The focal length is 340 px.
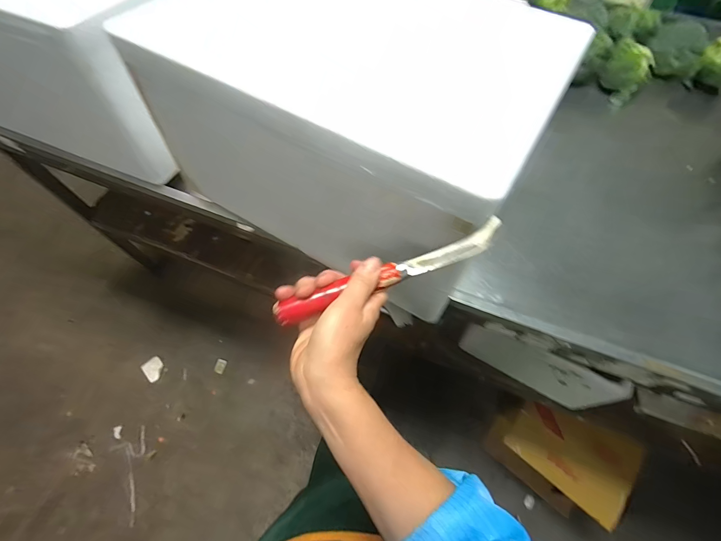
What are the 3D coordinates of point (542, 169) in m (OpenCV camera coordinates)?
(0.404, -0.225, 0.760)

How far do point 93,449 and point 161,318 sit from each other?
1.643 ft

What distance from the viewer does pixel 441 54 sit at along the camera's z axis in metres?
0.66

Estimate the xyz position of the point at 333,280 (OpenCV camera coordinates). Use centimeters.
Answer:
(-2.4, 1.0, 31.1)

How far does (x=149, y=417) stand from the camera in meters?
1.27

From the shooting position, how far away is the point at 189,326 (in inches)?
55.17

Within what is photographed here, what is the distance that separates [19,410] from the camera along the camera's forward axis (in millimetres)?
1308

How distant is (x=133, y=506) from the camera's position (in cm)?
115.8

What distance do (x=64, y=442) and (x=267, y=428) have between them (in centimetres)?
73.3

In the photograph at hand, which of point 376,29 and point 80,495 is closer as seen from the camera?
point 376,29

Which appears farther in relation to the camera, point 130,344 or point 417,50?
point 130,344

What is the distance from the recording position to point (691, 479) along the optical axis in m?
1.19

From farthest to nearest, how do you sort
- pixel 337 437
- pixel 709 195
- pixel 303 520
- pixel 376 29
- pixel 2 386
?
pixel 2 386 > pixel 709 195 > pixel 376 29 > pixel 303 520 > pixel 337 437

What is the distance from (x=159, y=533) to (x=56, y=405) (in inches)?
24.93

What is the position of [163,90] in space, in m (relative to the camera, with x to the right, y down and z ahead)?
(-0.316, -0.288, 0.548)

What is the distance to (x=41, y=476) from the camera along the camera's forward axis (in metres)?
1.21

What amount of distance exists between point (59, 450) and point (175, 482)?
0.45m

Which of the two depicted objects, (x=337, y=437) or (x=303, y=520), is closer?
(x=337, y=437)

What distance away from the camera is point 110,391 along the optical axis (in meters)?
1.32

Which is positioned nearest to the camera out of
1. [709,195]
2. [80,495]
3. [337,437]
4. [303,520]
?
[337,437]

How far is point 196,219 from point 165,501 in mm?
972

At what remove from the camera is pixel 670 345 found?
65.7 centimetres

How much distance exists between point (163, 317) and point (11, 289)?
775 mm
